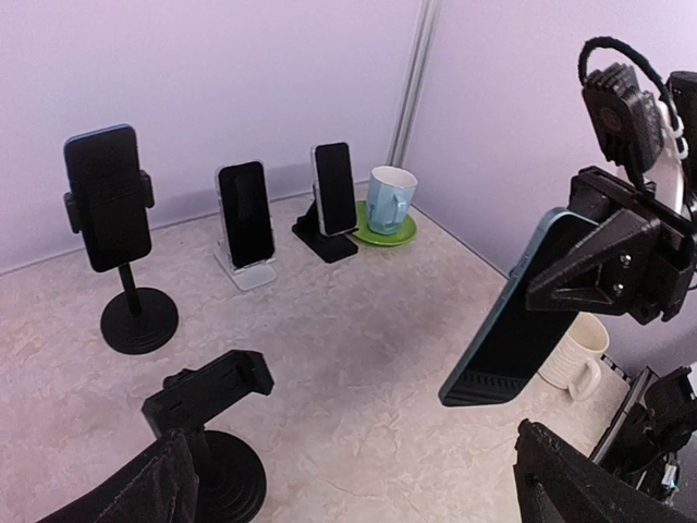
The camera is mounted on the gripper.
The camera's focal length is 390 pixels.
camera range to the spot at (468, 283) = 0.658 meters.
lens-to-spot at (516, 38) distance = 0.597 meters.
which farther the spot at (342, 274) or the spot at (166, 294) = The spot at (342, 274).
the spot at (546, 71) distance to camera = 0.575 meters.
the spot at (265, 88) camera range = 0.636 meters.
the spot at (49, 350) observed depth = 0.396 meters.
